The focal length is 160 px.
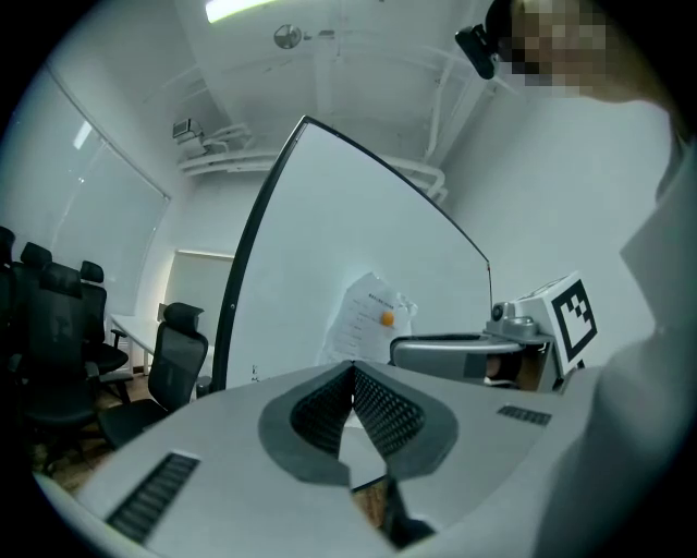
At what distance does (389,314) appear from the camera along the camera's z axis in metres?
0.333

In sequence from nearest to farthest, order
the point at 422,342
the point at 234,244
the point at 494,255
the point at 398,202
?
1. the point at 422,342
2. the point at 398,202
3. the point at 494,255
4. the point at 234,244

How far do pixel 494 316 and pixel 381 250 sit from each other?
0.831 feet

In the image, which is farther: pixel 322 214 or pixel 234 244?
pixel 234 244

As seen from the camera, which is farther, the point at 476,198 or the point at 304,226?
the point at 476,198

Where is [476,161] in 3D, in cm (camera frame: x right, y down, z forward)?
(138.2, -127.9, 128.0)

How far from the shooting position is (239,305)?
0.665 feet

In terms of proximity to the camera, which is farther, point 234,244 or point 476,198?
point 234,244

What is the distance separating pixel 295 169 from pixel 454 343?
1.176 ft

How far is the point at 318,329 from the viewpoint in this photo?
0.846ft

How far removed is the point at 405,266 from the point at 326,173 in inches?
10.94

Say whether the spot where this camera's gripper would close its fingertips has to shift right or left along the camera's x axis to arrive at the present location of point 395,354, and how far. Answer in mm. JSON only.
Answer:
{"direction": "right", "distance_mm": 32}

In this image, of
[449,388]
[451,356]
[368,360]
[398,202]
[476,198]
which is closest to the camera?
[449,388]

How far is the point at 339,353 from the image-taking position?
0.269 metres

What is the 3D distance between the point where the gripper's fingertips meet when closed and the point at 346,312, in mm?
176

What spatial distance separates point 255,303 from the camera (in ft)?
0.705

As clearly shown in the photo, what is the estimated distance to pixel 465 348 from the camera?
0.331ft

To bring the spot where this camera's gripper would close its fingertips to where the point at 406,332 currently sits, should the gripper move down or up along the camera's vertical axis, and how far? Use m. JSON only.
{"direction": "down", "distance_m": 0.066}

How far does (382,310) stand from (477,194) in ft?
6.023

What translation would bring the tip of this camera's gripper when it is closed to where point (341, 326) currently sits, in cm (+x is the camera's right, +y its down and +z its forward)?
(-2.1, 2.8, 16.8)

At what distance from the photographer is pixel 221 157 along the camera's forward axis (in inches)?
55.25

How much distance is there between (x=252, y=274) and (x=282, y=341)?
109 millimetres

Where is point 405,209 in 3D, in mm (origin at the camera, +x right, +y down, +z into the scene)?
(159, -196, 425)

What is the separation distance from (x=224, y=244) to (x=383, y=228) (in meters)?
2.053

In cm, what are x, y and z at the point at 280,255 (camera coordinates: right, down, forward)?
(-10.6, -3.8, 24.3)

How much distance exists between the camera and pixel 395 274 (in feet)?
1.202

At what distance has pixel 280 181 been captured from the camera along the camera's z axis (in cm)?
25.4
